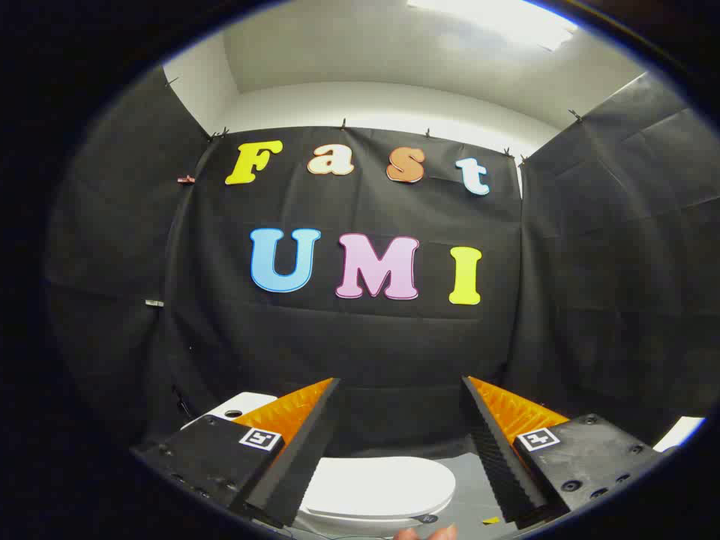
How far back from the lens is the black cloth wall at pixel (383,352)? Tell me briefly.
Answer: The black cloth wall at pixel (383,352) appears at a camera distance of 0.947 metres.
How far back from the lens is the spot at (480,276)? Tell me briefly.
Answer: The spot at (480,276) appears at a camera distance of 1.037 metres.
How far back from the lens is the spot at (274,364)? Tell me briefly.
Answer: The spot at (274,364) appears at a camera distance of 0.921 metres.
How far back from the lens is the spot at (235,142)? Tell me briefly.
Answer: The spot at (235,142) appears at a camera distance of 1.191 metres.
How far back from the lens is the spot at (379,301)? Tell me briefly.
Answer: The spot at (379,301) appears at a camera distance of 0.993 metres.
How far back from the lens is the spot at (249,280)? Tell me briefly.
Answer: The spot at (249,280) appears at a camera distance of 0.993 metres.
